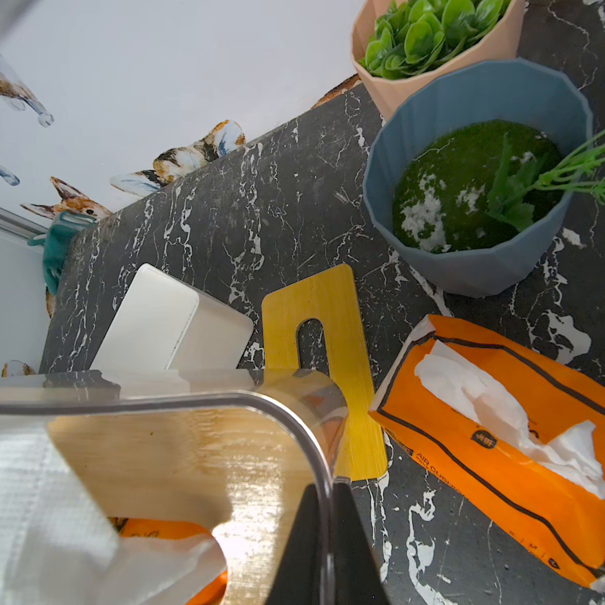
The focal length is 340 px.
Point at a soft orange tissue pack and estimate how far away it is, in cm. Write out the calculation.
Location: (540, 386)
Edge pixels: (480, 511), (563, 365)
Span in the image = sqrt((563 - 480)^2 + (511 - 365)^2) = 168 px
Real span: about 10.2 cm
Depth = focal length * real span / span in the image = 340 * 10.2 / 168 = 20.6 cm
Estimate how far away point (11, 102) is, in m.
0.499
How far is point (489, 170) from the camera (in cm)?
25.7
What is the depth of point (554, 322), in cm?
27.8
